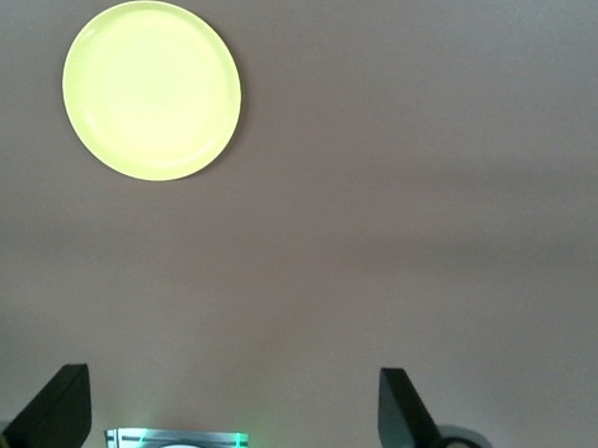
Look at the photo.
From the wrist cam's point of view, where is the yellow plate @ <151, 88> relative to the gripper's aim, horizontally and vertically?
Left by 4.5 inches and up by 5.4 inches.

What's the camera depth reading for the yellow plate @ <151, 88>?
20.7 inches.

